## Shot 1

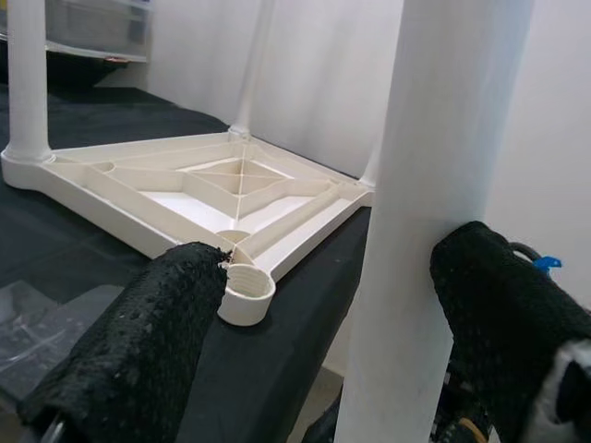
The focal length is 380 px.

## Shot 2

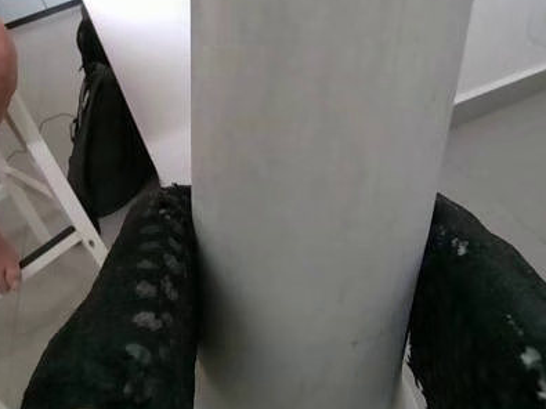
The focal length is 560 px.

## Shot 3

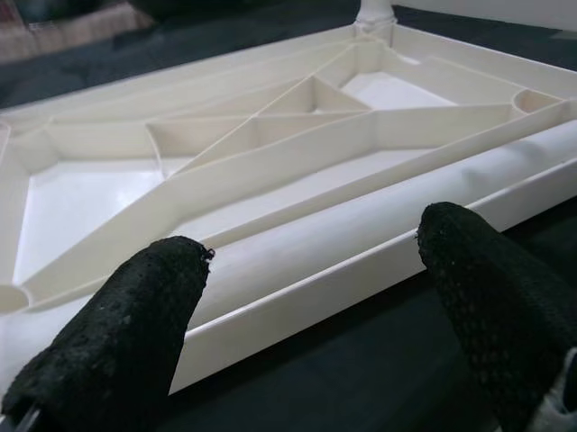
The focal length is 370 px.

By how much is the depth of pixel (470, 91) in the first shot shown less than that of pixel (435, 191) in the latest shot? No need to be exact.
84 mm
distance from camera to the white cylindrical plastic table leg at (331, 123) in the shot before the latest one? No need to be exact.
62 mm
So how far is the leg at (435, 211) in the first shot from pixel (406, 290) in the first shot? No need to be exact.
23 mm
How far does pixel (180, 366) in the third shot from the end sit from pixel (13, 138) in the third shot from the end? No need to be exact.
537 mm
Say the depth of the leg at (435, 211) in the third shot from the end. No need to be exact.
93 mm
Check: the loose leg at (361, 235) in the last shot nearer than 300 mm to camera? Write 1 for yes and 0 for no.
1
